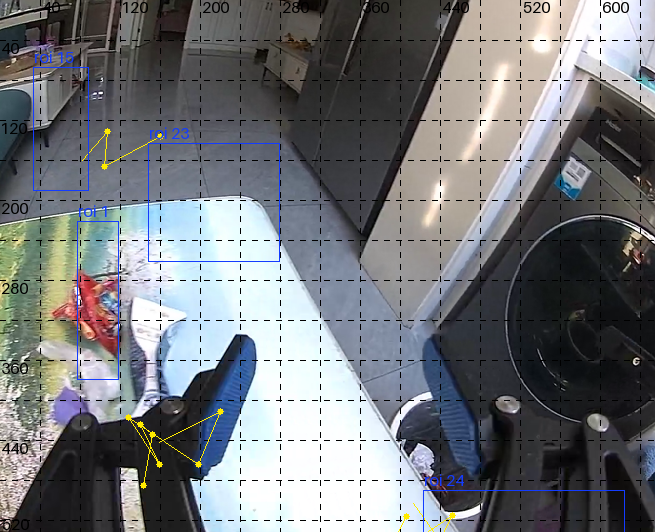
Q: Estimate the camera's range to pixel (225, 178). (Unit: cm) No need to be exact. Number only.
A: 140
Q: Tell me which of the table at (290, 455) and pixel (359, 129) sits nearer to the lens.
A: table at (290, 455)
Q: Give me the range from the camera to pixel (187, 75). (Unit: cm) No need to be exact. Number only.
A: 257
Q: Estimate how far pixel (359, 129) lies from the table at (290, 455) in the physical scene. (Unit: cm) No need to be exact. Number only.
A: 120
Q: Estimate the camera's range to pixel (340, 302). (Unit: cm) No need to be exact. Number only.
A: 106
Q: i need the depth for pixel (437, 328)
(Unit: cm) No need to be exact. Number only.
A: 108
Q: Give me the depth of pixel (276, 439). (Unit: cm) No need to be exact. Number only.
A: 25
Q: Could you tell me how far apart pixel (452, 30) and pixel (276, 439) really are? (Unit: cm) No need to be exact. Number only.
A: 105
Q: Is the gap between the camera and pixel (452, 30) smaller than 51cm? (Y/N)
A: N.
